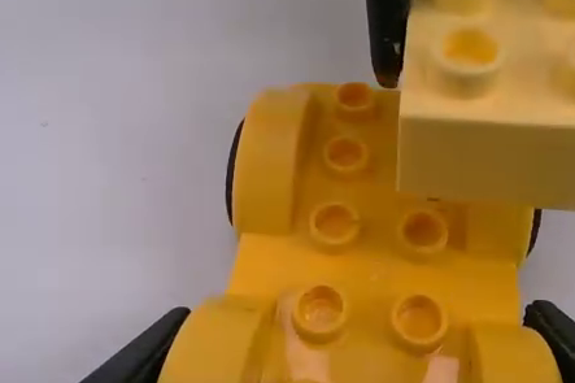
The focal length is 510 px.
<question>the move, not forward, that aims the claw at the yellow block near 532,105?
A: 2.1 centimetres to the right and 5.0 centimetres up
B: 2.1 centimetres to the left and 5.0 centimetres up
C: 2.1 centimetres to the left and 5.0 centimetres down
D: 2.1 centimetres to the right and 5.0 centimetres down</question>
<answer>A</answer>
